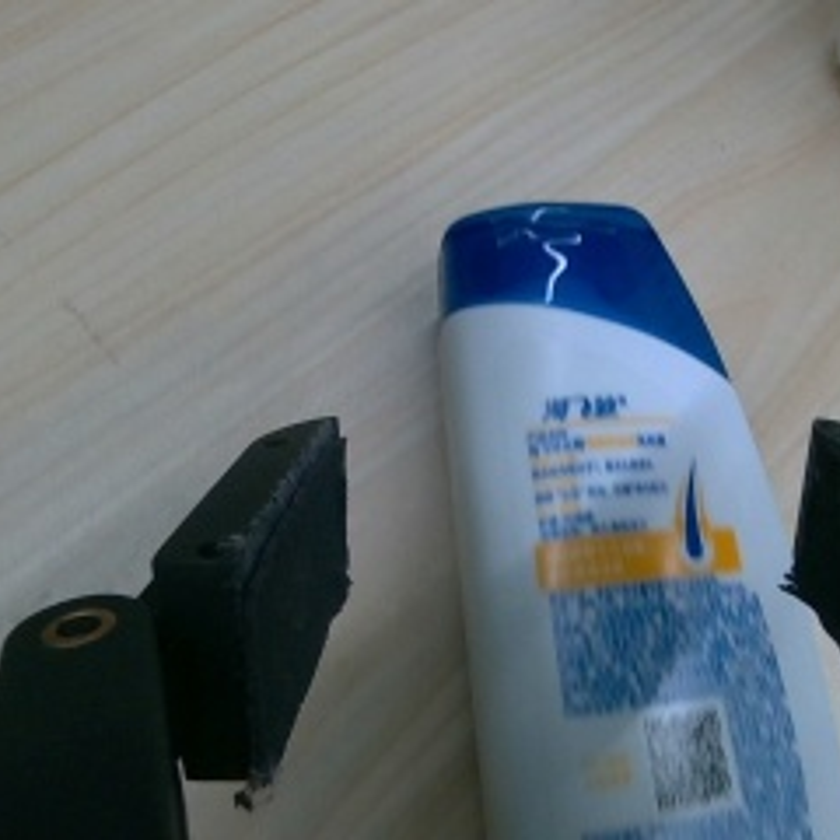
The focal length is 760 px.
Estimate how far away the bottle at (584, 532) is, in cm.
13.1
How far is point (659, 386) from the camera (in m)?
0.13
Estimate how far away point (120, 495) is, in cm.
14.8
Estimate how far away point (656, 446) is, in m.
0.13
